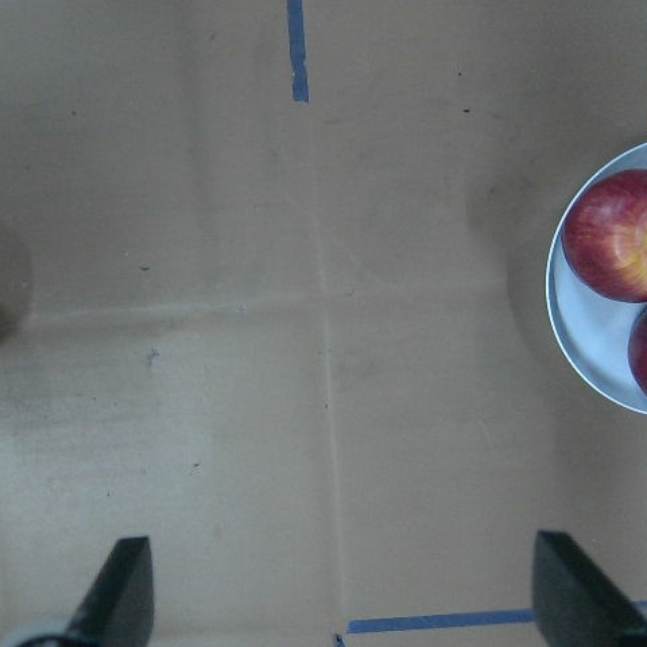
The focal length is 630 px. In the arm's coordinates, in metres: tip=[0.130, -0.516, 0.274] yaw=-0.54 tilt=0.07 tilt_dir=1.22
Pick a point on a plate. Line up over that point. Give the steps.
Plate: at (591, 324)
Where the gripper would land: (317, 392)
Error right in the picture ≈ 0.182 m
Error up in the picture ≈ 0.043 m
Picture right, in the arm's axes = (cos(yaw), sin(yaw)) = (cos(-0.54), sin(-0.54)) = (0.858, -0.514)
Picture up, in the arm's axes = (-sin(yaw), cos(yaw)) = (0.514, 0.858)
Move = error right × picture right + error up × picture up = 0.182 × (0.858, -0.514) + 0.043 × (0.514, 0.858) = (0.178, -0.057) m
New position = tip + move = (0.130, -0.516) + (0.178, -0.057) = (0.308, -0.573) m
Length of the move = √(0.178² + (-0.057)²) = 0.187 m
Lined up before moving (within 0.02 m)? 0.187 ≥ 0.02, so no
